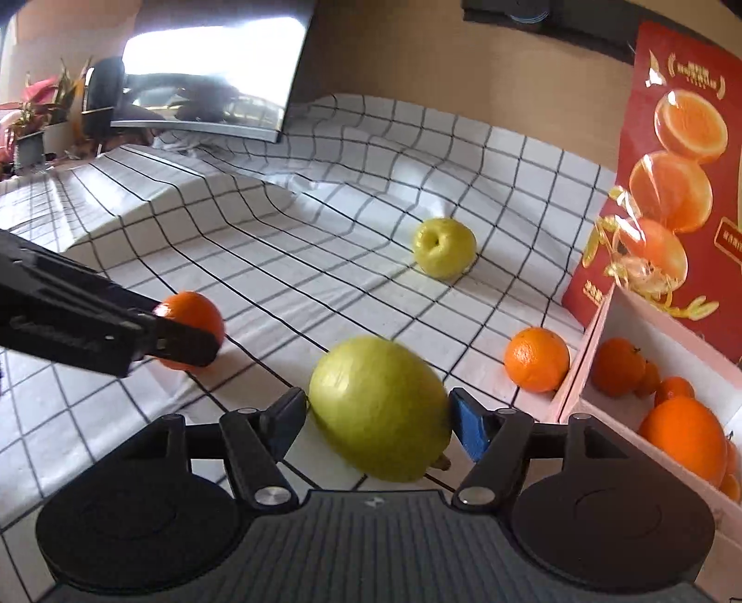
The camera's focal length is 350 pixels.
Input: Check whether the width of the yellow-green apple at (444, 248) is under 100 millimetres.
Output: Yep
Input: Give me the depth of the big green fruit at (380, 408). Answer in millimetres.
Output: Roughly 109 millimetres
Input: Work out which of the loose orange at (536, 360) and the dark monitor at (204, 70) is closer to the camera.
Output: The loose orange
